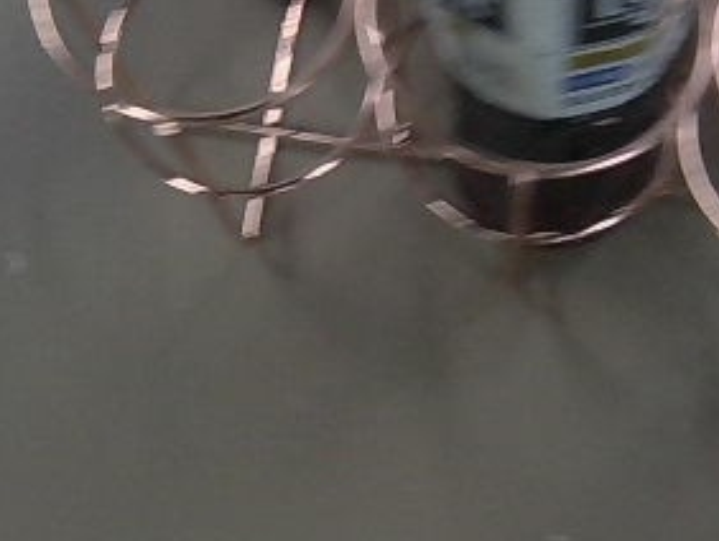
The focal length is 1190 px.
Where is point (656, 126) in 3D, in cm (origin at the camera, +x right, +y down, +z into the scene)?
(7.7, -3.8, 30.9)

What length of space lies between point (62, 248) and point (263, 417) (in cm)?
9.3

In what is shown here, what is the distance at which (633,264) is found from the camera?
1.287 ft

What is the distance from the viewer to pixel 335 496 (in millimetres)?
382

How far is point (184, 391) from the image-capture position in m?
0.39

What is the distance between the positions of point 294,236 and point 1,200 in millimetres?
105

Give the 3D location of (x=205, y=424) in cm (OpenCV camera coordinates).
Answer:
(-5.1, 5.1, 39.1)

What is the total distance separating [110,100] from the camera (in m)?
0.42

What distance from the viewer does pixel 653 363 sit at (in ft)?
1.26

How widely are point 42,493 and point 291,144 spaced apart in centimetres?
14.4

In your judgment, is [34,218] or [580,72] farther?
[34,218]

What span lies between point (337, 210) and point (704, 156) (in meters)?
0.12

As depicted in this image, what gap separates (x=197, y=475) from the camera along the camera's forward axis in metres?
0.39

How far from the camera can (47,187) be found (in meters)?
0.42

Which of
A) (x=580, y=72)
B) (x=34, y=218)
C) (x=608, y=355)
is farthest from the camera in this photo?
(x=34, y=218)

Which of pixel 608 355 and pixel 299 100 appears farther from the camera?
pixel 299 100

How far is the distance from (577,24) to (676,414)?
0.558ft

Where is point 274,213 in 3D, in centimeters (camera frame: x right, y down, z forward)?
(-2.9, -2.0, 40.7)

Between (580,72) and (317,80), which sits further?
(317,80)

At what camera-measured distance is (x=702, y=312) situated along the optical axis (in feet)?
1.27

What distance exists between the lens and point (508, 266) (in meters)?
0.40

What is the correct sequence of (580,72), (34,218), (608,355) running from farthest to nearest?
(34,218)
(608,355)
(580,72)
